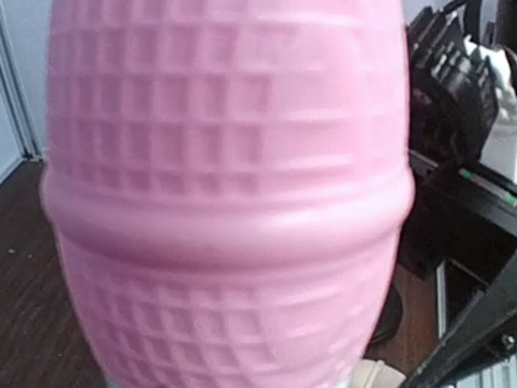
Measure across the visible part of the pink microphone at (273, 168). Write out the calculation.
True size ≈ 3.9 cm
Opposite edges: (47, 168), (407, 168)
Apparent size = 407 − 47 = 360 px
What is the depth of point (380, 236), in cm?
4.9
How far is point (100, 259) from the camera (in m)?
0.05
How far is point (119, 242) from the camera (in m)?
0.04
